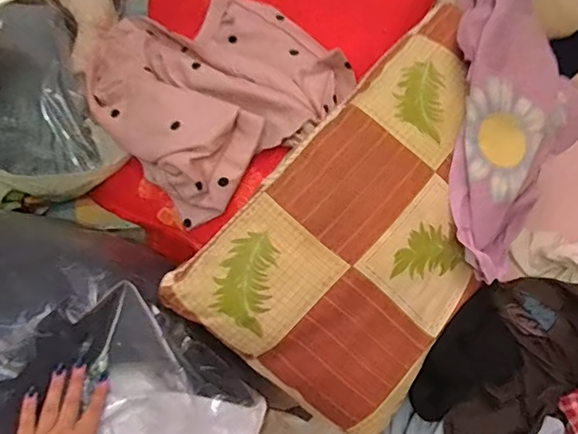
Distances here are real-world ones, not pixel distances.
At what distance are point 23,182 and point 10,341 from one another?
31.4 centimetres

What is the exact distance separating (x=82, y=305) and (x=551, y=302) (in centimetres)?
65.8

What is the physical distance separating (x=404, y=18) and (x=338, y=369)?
0.55m

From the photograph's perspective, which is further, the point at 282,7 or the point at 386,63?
the point at 282,7

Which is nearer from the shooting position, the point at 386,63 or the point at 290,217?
the point at 290,217

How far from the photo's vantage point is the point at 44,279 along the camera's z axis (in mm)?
632

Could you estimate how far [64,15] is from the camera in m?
0.88

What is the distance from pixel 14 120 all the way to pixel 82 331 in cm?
35.9

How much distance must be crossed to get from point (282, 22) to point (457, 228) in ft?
1.35

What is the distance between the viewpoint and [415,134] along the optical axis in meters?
0.66

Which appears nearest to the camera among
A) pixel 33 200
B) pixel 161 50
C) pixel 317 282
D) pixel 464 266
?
pixel 317 282

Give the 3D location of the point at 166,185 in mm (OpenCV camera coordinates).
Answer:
(-162, -42, 727)

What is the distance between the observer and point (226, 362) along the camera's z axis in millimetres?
653

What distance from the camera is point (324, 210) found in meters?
0.63

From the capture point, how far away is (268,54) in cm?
76.5

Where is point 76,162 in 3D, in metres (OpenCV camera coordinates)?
(-0.312, -0.080, 0.819)

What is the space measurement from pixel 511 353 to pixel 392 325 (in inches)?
7.93

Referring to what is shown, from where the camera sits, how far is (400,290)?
0.62m

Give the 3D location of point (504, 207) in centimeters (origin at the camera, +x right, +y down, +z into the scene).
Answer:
(27.8, -1.2, 63.4)

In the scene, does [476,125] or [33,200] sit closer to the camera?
[476,125]

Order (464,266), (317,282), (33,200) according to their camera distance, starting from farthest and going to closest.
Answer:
(33,200), (464,266), (317,282)

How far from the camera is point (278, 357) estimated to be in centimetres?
62.4

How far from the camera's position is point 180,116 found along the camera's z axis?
2.324 ft
